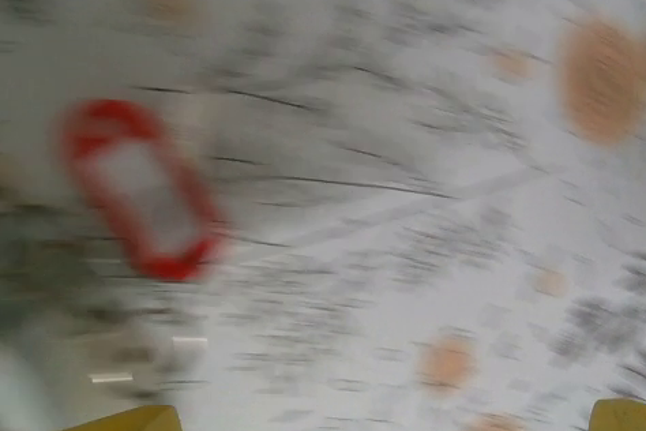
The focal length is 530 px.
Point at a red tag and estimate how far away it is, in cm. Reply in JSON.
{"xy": [154, 202], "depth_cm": 13.5}
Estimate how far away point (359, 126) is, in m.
0.158
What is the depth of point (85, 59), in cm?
12.8
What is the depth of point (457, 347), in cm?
17.4
